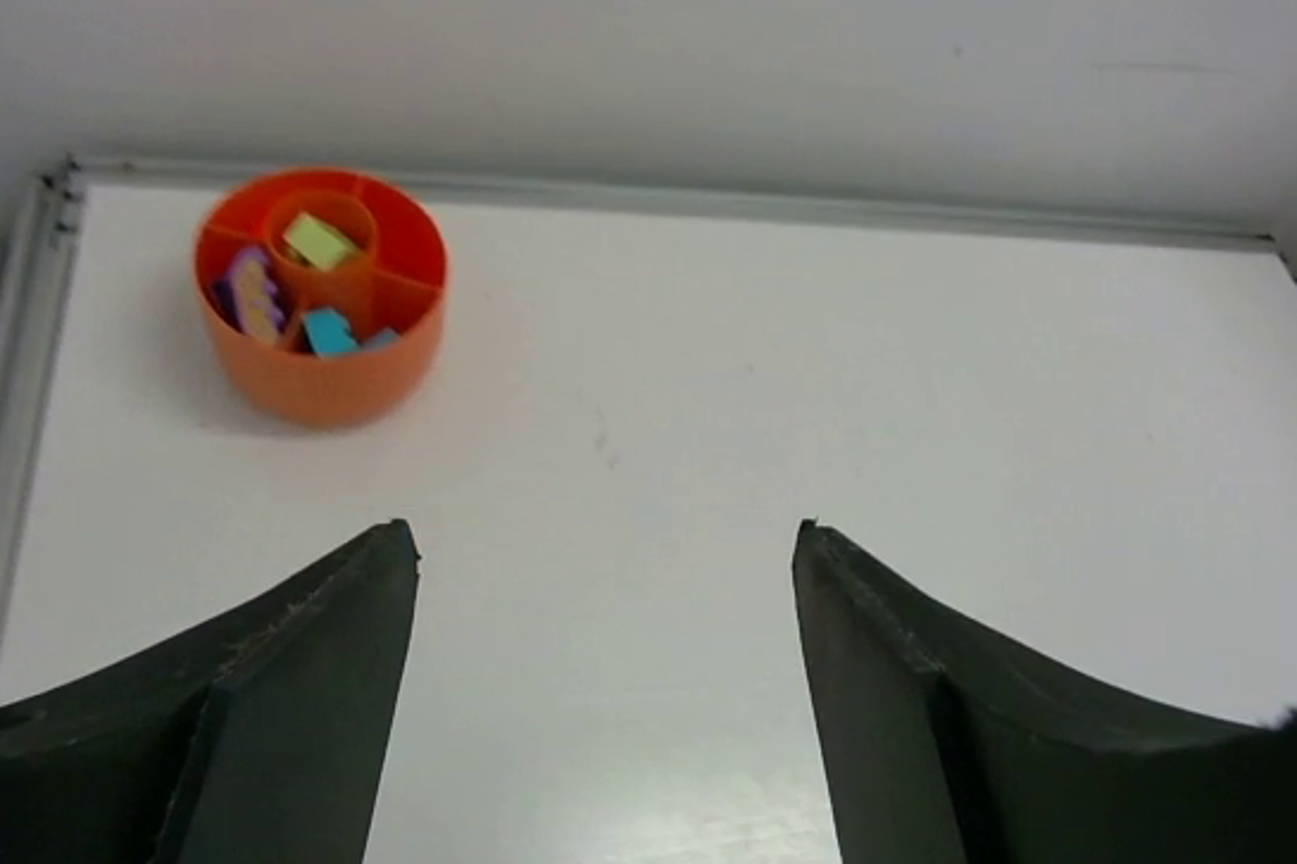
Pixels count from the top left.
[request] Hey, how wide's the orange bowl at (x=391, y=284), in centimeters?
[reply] ~13.8 cm
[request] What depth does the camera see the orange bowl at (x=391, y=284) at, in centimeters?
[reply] ~55.9 cm
